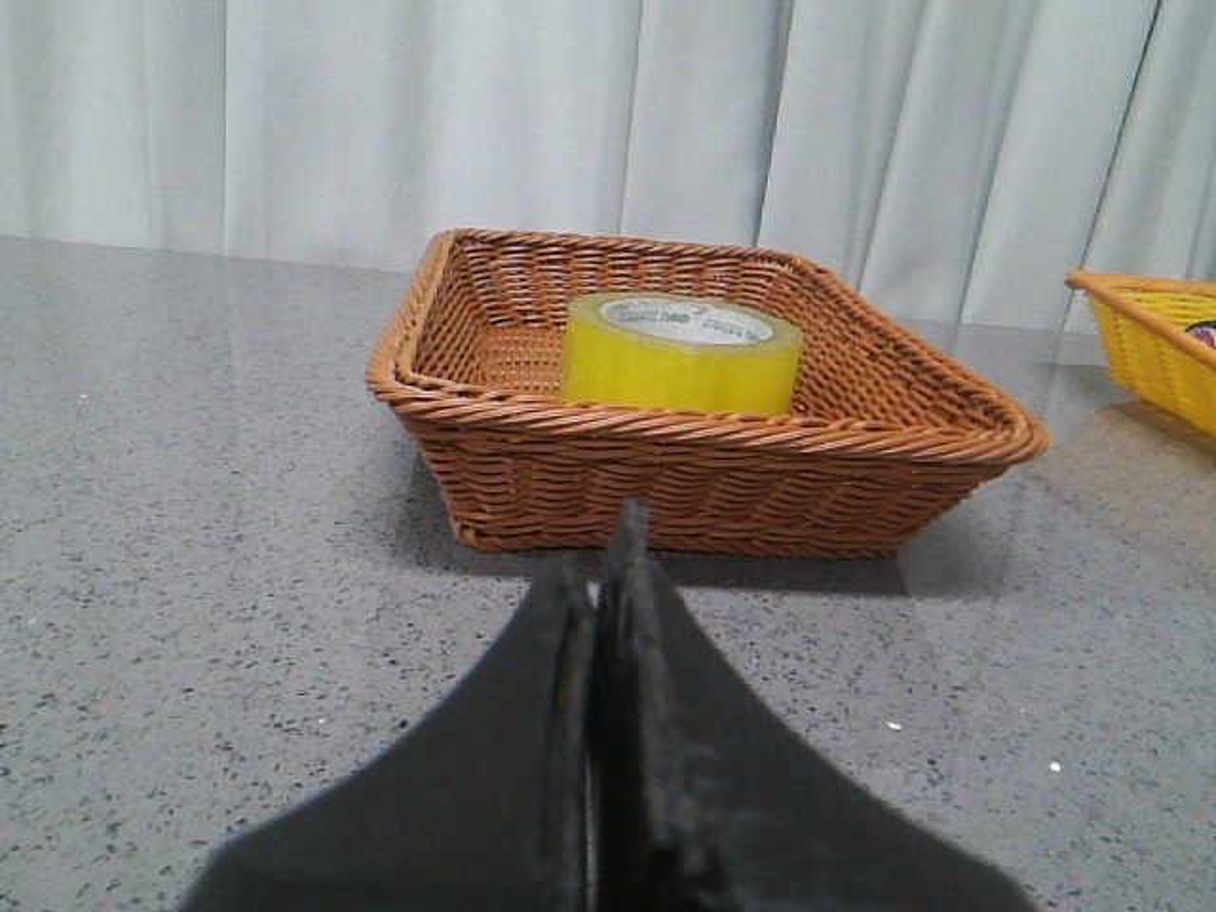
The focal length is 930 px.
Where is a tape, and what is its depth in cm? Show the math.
Location: (643, 350)
Opposite edges: (567, 343), (796, 361)
Span in pixels = sqrt((796 - 567)^2 + (361 - 343)^2) = 230 px
Physical span ≈ 10.2 cm
Distance = focal length * physical span / span in pixels = 930 * 10.2 / 230 = 41.2 cm
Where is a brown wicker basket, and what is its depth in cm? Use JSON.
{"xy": [893, 436], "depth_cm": 30.7}
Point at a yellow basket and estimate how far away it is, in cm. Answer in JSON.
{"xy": [1142, 312], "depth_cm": 54.7}
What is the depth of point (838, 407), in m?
0.459
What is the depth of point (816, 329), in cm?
52.9
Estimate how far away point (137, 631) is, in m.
0.275
